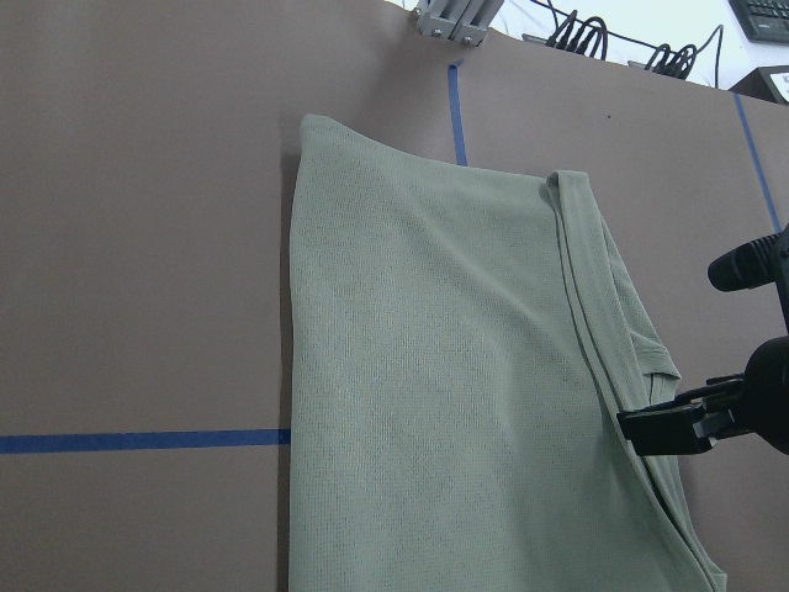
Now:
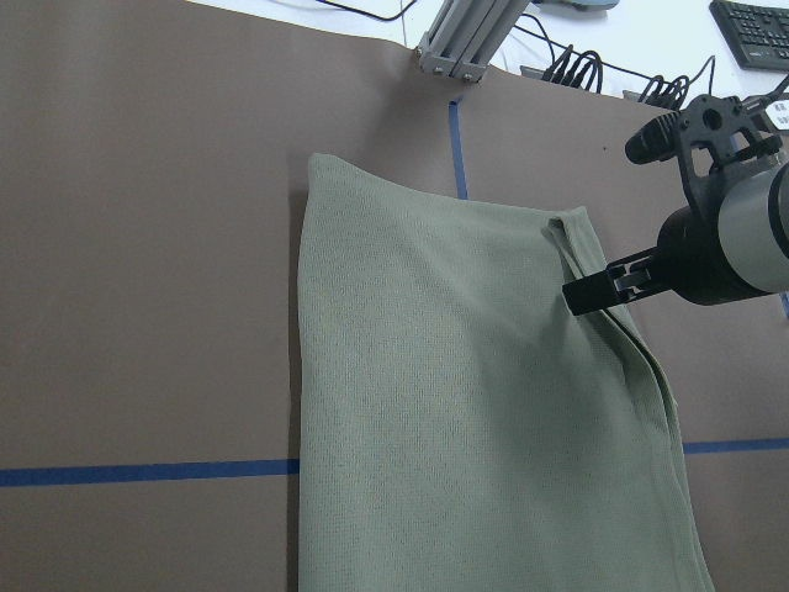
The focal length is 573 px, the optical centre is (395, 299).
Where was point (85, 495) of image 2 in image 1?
[67, 464]
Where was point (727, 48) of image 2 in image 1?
[735, 19]
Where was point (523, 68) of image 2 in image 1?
[525, 36]
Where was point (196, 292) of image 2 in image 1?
[183, 257]
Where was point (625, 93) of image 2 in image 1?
[630, 63]
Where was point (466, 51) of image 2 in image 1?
[466, 11]
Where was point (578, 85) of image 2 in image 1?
[582, 52]
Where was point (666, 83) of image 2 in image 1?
[672, 52]
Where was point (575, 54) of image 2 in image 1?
[578, 22]
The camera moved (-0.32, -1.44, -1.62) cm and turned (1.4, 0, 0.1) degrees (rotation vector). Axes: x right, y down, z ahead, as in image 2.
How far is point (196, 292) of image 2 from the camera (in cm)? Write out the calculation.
Match in image 1: (183, 257)
Lens distortion: small
Without the rotation = (183, 257) rotated by (-1.4, 0, -0.1) degrees = (183, 271)
Parallax in y = 271 - 292 = -21 px
Pixels from centre = 271 - 299 = -28 px
Depth = (focal length * move down - pixels from centre * move ahead) / parallax = (573 * (-1.44) - (-28) * (-1.62)) / (-21) = (-825.12 - 45.36) / (-21) = -870.48 / (-21) = 41.5 cm
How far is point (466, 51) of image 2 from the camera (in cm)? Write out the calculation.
Match in image 1: (466, 11)
Lens distortion: small
Without the rotation = (466, 11) rotated by (-1.4, 0, -0.1) degrees = (465, 28)
Parallax in y = 28 - 51 = -23 px
Pixels from centre = 28 - 299 = -271 px
Depth = (focal length * move down - pixels from centre * move ahead) / parallax = (573 * (-1.44) - (-271) * (-1.62)) / (-23) = (-825.12 - 439.02) / (-23) = -1264.14 / (-23) = 55.0 cm
